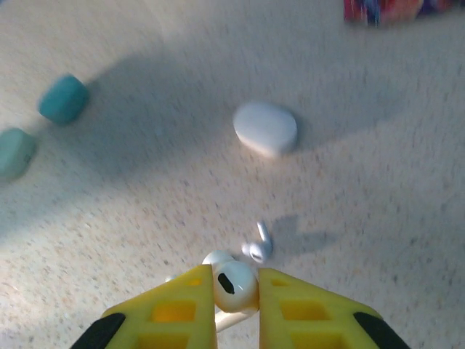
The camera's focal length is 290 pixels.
**Question:** Does the white earbud need to move down or up in the image so that it reaches the closed white case at (265, 129)?
**Answer:** Up

**Question:** Looking at this photo, which direction (right or left) should the gripper shift to line up with the closed white case at (265, 129)?
**Answer:** Right

**Question:** Taking the closed white case at (265, 129) as the reference, is the white earbud closer or farther from the camera's point of view?
**Answer:** Closer

